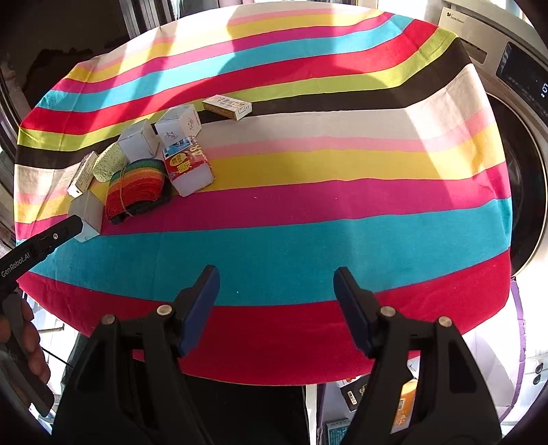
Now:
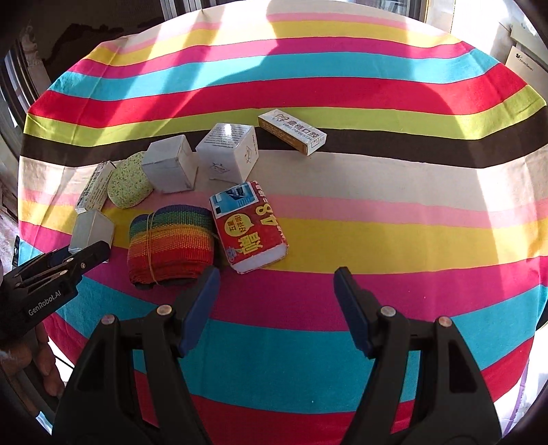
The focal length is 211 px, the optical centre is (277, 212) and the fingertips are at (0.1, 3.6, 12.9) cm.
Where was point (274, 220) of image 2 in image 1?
[201, 152]
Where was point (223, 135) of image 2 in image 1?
[173, 112]
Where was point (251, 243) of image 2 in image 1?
[185, 166]
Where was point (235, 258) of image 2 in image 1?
[174, 176]
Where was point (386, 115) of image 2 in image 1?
[307, 83]
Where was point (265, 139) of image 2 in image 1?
[208, 117]
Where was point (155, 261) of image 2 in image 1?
[124, 194]
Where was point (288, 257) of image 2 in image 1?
[216, 181]
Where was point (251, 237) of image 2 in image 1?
[185, 163]
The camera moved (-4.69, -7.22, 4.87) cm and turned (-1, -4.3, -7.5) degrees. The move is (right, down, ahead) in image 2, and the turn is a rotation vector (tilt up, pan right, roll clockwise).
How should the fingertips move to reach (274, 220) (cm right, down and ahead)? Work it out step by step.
Match in image 1: (201, 152)
Lens distortion: too large to triangulate
Estimated depth ≈ 13.6 cm
Right of the camera = (x - centre x) * depth / focal length = (274 - 277) * 13.6 / 211 = -0.2 cm
Down from the camera = (y - centre y) * depth / focal length = (220 - 212) * 13.6 / 211 = 0.5 cm
From the fingertips = (right, down, depth) - fingertips = (-0.2, 0.5, 13.6) - (0.1, 3.6, 12.9) = (-0.3, -3.1, 0.7) cm
Between the fingers? no
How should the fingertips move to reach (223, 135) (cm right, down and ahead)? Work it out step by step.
Match in image 1: (173, 112)
Lens distortion: too large to triangulate
Estimated depth ≈ 17.2 cm
Right of the camera ≈ -4.7 cm
Down from the camera ≈ -6.8 cm
From the fingertips = (right, down, depth) - fingertips = (-4.7, -6.8, 17.2) - (0.1, 3.6, 12.9) = (-4.8, -10.4, 4.3) cm
Between the fingers? no
